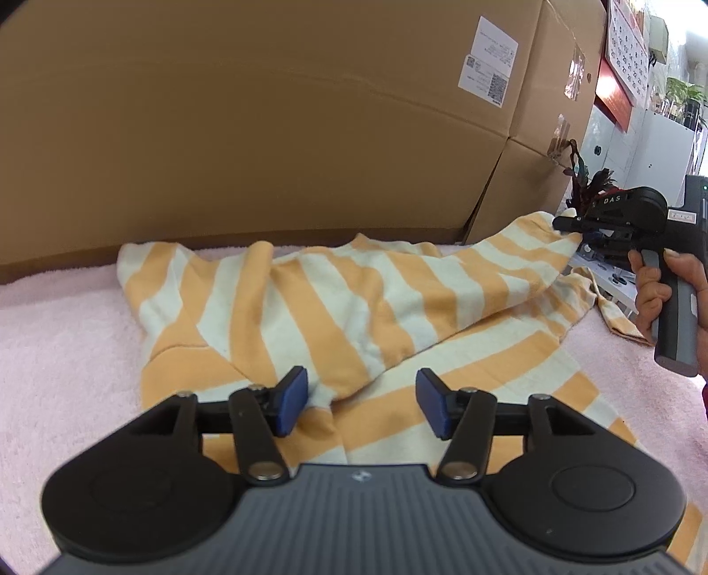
nearer the camera, the point at (416,50) or the point at (357,350) - the point at (357,350)
viewer distance to the point at (599,150) - 60.4 cm
less depth (the point at (360,385) vs the point at (473,214)) - the point at (360,385)
the point at (148,274) camera depth - 18.7 cm
the point at (306,351) depth - 18.1 cm
the point at (416,50) ↔ the point at (148,274) distance - 27.5 cm
